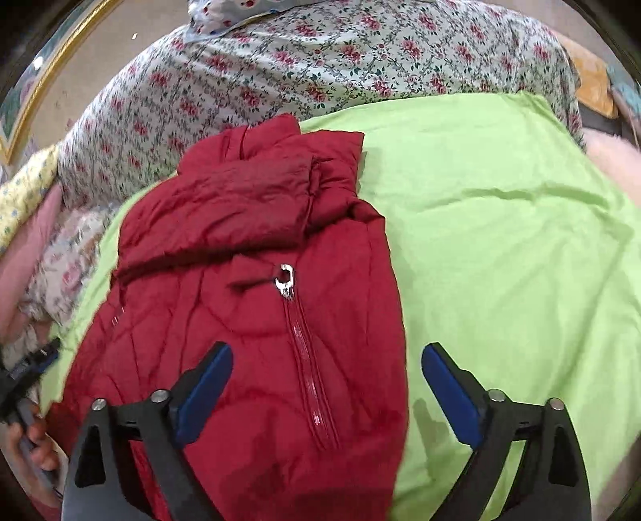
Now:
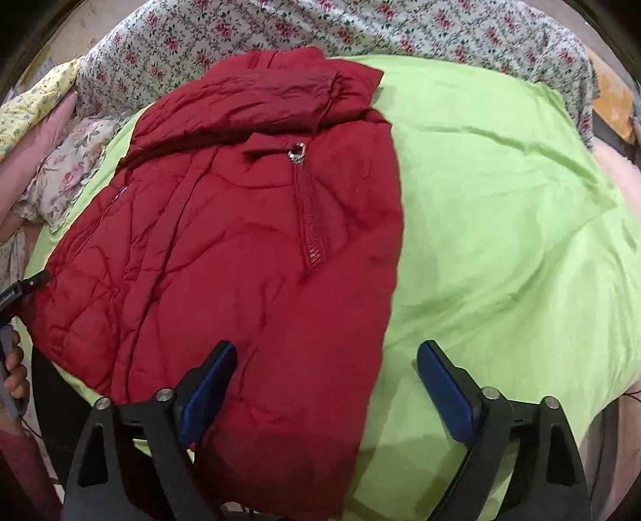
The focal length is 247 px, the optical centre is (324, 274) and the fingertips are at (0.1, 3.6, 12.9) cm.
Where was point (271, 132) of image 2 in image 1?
[254, 249]
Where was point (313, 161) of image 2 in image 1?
[304, 289]
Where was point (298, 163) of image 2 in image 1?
[288, 296]
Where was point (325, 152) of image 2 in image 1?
[315, 274]
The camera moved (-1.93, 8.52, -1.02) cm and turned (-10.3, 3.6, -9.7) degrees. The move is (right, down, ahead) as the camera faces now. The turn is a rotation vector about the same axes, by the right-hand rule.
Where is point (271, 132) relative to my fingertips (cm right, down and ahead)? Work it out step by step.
Match in image 1: (254, 249)
Lens distortion: too large to triangulate
Estimated depth ≈ 25.3 cm
Right of the camera ≈ -6.3 cm
Down from the camera ≈ -16.9 cm
Offset = (right, down, depth) - fingertips = (-6.3, -16.9, 25.3) - (0.1, 3.6, 12.9) = (-6.4, -20.5, 12.4) cm
Between the fingers? no
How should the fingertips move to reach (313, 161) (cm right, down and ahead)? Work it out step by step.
Match in image 1: (304, 289)
Lens distortion: too large to triangulate
Estimated depth ≈ 21.3 cm
Right of the camera ≈ -1.0 cm
Down from the camera ≈ -10.6 cm
Offset = (right, down, depth) - fingertips = (-1.0, -10.6, 21.3) - (0.1, 3.6, 12.9) = (-1.1, -14.2, 8.4) cm
Between the fingers? no
